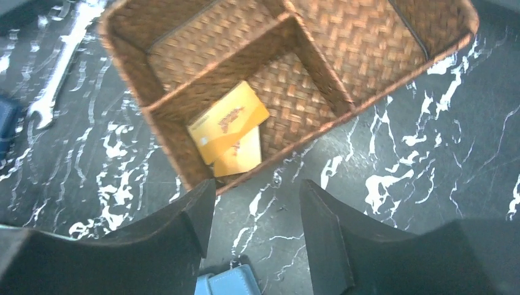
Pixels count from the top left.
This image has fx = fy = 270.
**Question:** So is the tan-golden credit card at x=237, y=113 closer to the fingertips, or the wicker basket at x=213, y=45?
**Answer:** The tan-golden credit card.

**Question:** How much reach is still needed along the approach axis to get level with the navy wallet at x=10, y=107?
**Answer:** Approximately 16.8 centimetres.

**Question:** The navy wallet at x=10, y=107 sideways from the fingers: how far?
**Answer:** Left by 30.0 centimetres.

